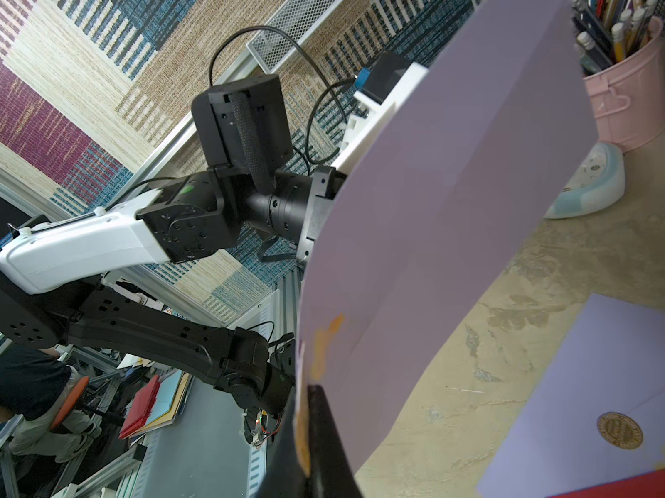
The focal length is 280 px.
Any idea how far the spot at pixel (57, 91) is from the spot at pixel (170, 62)? (in centimetres)

Around 21.5 centimeters

From where this photo was taken, how far away is the spot at pixel (170, 62)? (in centimetres)

Around 47.1 centimeters

From where this photo was taken, how far away is the spot at pixel (350, 24)? (in centimetres)

Around 49.6 centimeters

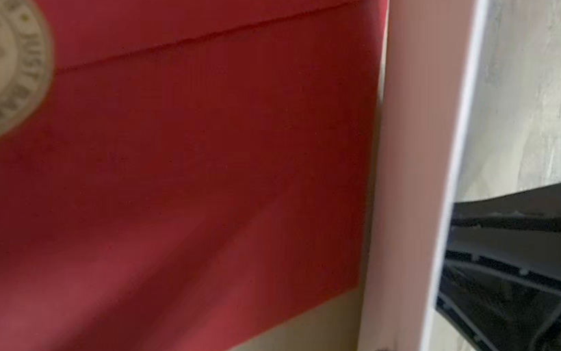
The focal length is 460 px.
Any idea how far the spot at pixel (78, 239) is from the spot at pixel (26, 52)? (in centimetres)

Around 2.9 centimeters

From where this photo was taken, how far away is the spot at pixel (78, 239)? (in centimetres)

Around 9.0 centimeters

From where this photo was taken, how far away is the spot at pixel (142, 232)? (in centimetres)

Around 9.8 centimeters

